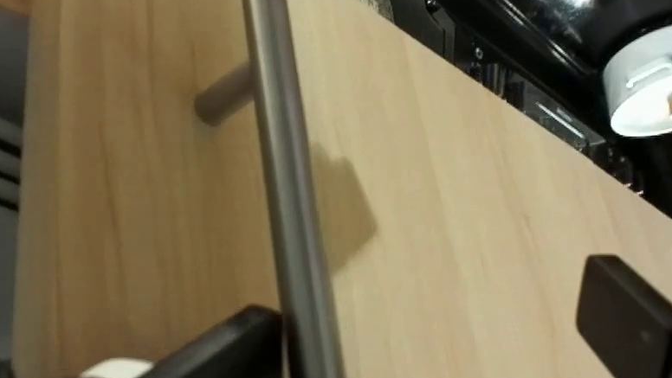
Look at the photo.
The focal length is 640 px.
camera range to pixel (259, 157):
19 centimetres.
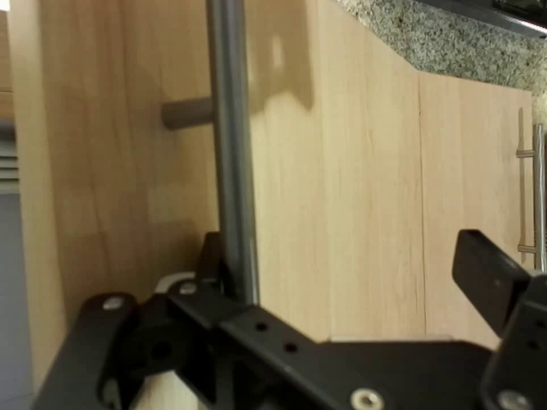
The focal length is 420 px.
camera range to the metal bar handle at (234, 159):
13 centimetres.
